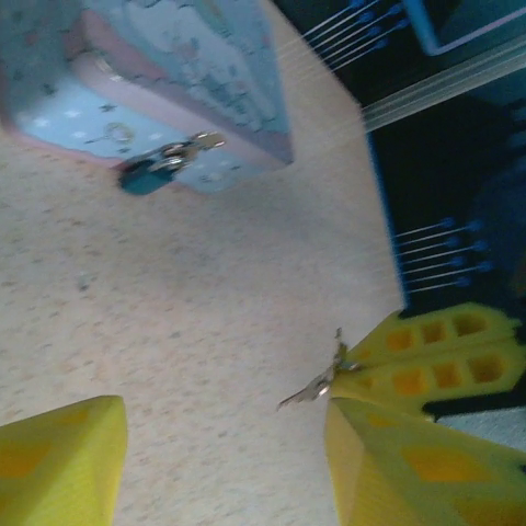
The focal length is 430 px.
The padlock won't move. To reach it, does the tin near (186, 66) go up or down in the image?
down
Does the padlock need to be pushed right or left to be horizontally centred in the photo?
right
